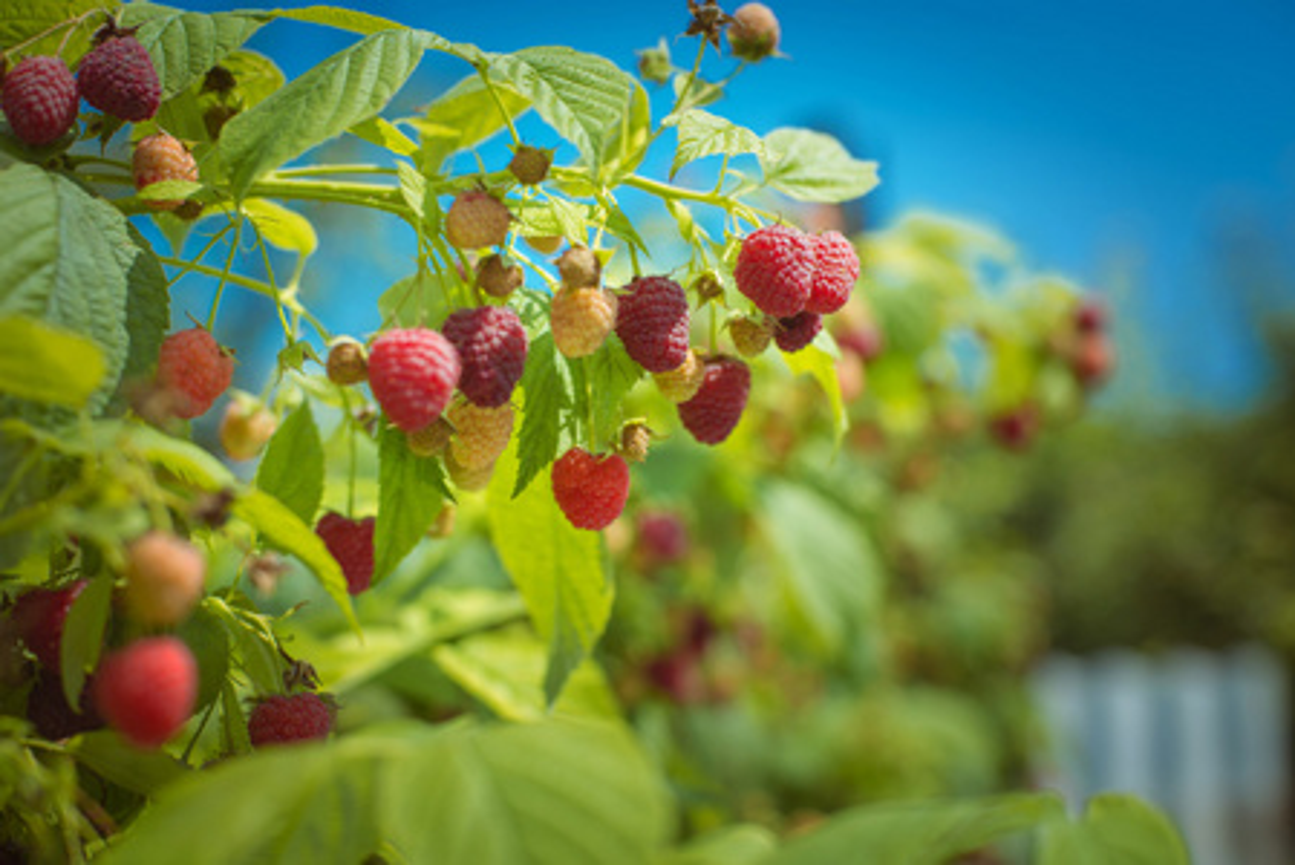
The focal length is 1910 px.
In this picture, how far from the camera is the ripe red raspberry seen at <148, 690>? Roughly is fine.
14 in
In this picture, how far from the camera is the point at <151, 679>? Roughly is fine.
14 in
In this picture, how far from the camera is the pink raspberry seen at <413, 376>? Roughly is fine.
16 in
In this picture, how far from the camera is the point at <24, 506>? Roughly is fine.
14 in
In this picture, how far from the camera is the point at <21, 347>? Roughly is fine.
13 in
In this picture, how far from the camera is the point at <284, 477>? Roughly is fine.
19 in
